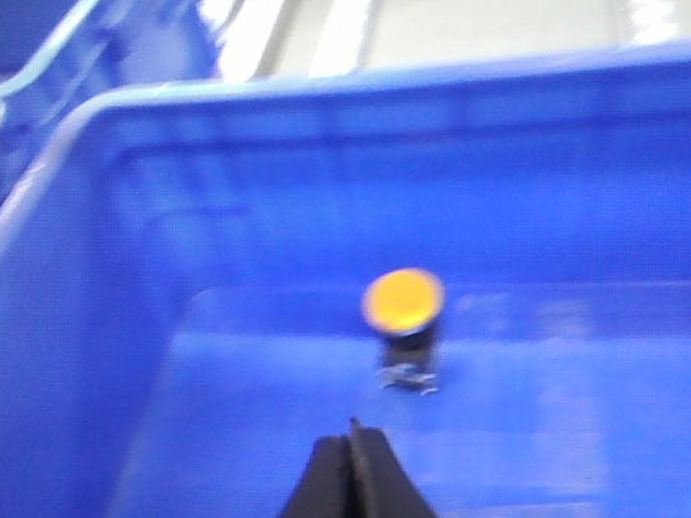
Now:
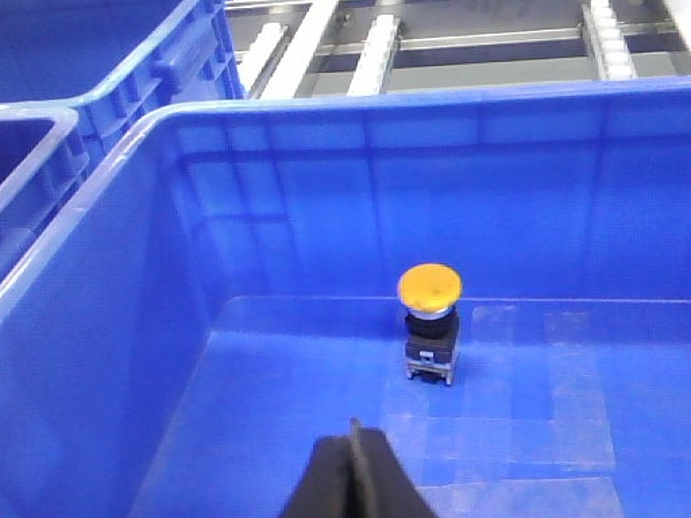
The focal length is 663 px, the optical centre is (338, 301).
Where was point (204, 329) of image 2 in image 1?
[166, 335]
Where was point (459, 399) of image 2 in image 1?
[440, 411]
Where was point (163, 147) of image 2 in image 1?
[98, 148]
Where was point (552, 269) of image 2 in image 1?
[546, 257]
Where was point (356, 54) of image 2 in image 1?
out of view
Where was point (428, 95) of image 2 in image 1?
[396, 75]
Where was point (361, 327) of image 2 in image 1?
[338, 324]
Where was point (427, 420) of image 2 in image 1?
[409, 434]
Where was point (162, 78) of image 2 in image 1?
[108, 41]
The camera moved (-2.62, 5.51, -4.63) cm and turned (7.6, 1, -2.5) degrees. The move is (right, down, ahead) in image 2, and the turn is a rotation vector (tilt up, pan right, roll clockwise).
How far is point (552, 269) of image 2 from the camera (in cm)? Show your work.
In image 1: (546, 257)
Lens distortion: small
Without the rotation = (546, 257) rotated by (-7.6, -1, 2.5) degrees = (533, 354)
Shift in y = 354 − 269 = 85 px
Pixels from centre = 354 − 301 = 53 px
Depth = (focal length × move down − pixels from centre × move ahead) / shift = (663 × 5.51 − 53 × (-4.63)) / 85 = (3653.13 − (-245.39)) / 85 = 3898.52 / 85 = 45.9 cm
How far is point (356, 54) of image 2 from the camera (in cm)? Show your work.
In image 1: out of view, so can't triangulate
Depth ≈ 101.2 cm
